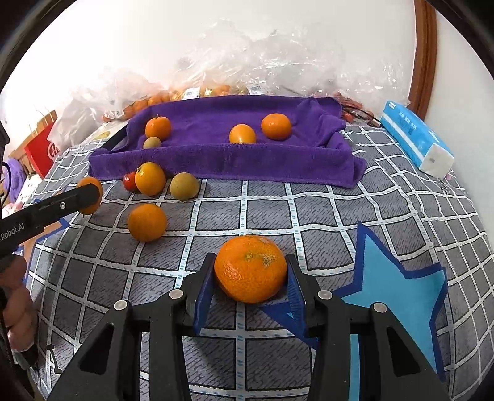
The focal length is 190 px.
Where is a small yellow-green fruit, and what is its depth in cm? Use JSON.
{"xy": [184, 185], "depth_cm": 16.5}
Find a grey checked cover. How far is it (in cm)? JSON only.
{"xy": [91, 263], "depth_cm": 11.8}
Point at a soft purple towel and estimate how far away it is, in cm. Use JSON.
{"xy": [316, 155], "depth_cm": 16.7}
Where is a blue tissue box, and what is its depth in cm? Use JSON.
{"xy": [397, 120], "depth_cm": 23.8}
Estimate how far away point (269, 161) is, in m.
0.176
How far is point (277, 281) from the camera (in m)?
0.096
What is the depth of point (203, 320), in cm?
7.4
